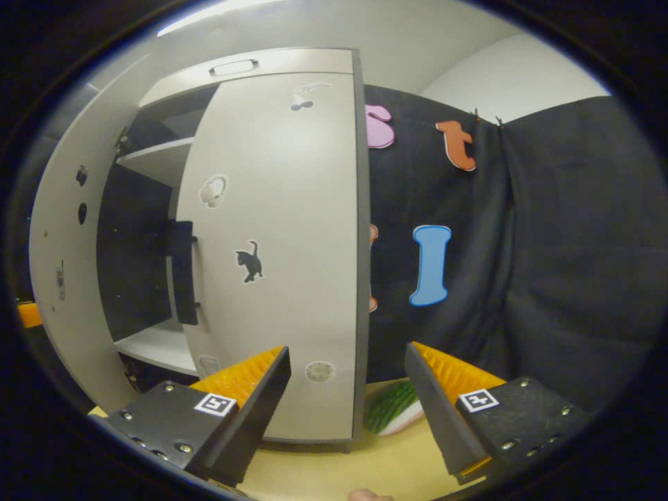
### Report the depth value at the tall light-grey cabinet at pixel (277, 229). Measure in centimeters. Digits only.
27

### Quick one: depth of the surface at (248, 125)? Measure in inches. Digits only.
10

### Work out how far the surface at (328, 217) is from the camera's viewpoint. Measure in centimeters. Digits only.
28

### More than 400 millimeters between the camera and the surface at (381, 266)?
Yes

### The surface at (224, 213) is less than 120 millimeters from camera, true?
No

